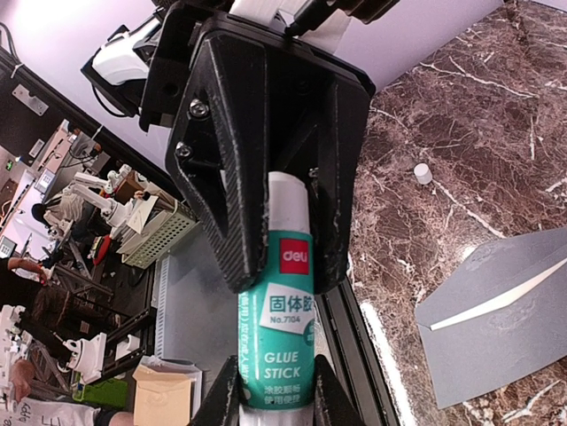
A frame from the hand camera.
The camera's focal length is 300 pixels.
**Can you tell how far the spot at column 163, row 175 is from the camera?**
70.6 cm

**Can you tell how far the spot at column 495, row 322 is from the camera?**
25.6 cm

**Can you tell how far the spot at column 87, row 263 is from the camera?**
303.1 cm

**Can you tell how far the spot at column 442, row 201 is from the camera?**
38.2 cm

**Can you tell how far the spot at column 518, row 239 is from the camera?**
27.8 cm

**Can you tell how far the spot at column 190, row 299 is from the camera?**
64.5 cm

